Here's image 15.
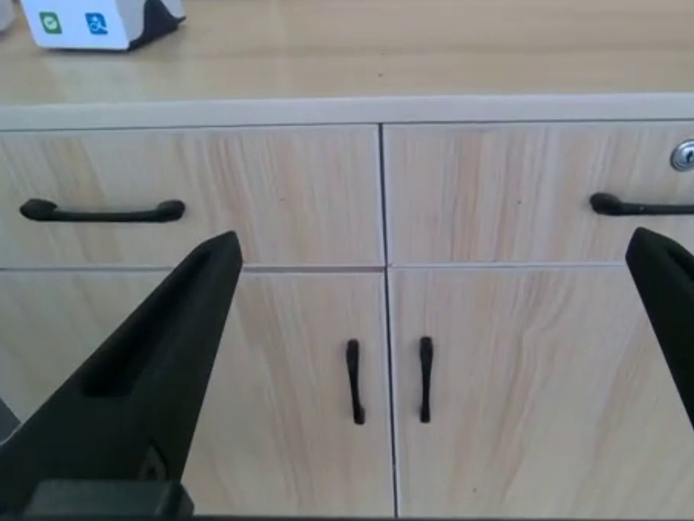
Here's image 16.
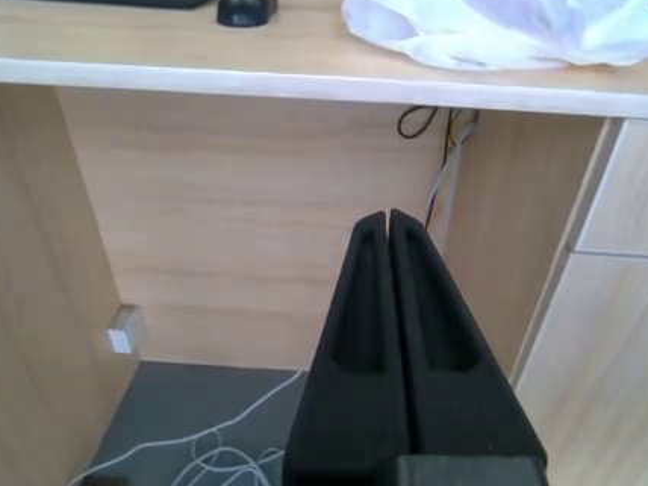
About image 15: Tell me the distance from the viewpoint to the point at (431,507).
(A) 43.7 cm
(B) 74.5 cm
B
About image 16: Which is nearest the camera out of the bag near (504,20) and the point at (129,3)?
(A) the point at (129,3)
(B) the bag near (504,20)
B
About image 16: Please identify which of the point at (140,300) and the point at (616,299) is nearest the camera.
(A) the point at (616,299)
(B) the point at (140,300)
A
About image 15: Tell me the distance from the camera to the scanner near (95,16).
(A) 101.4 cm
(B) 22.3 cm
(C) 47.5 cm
C
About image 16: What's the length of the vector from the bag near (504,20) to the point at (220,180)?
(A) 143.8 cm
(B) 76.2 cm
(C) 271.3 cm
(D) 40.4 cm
B
